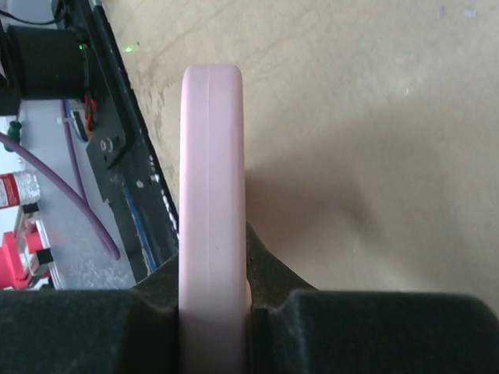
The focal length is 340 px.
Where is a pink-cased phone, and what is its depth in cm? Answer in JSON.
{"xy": [213, 298], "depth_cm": 5.5}
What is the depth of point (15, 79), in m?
0.271
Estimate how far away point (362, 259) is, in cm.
15.1
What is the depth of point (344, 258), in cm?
15.8
